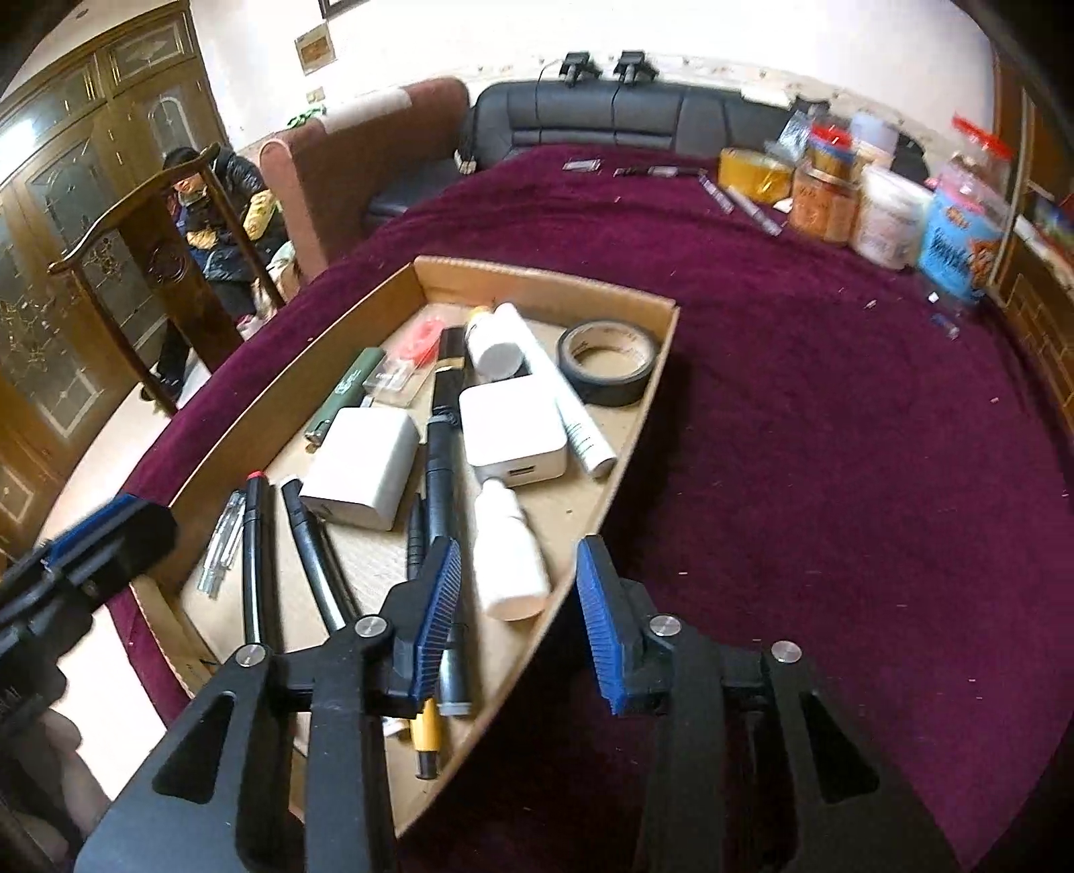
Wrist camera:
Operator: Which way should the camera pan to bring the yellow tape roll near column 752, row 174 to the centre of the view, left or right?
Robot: Right
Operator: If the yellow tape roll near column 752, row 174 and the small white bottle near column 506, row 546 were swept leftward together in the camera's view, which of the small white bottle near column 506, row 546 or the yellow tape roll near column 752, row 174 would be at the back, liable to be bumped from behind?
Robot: The yellow tape roll
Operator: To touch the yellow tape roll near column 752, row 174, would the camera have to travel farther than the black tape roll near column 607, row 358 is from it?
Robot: Yes
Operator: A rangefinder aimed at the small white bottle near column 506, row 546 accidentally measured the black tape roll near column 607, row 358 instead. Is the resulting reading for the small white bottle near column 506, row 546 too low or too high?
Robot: Too high
